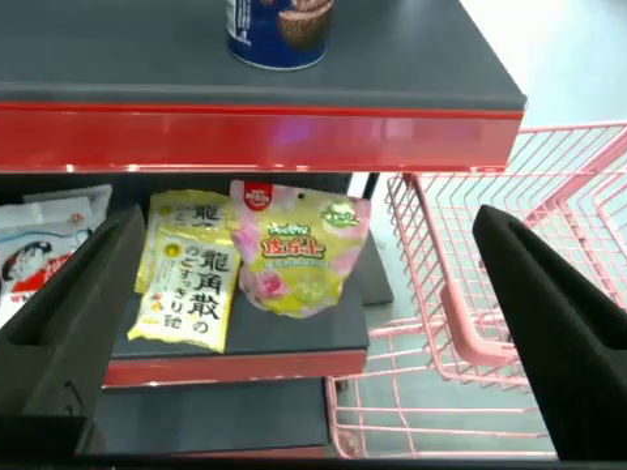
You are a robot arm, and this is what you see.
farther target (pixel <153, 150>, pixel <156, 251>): pixel <156, 251>
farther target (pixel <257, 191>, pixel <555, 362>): pixel <257, 191>
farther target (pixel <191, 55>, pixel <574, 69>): pixel <574, 69>
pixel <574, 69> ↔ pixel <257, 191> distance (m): 2.253
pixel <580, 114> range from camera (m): 1.987
